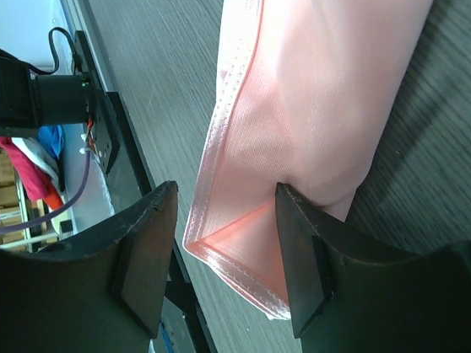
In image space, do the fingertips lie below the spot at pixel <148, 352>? No.
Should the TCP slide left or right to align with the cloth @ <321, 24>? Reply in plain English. The answer is right.
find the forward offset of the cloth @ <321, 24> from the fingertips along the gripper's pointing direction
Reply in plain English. 15 mm or so.
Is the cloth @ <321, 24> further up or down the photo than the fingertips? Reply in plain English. The cloth @ <321, 24> is further up in the photo.
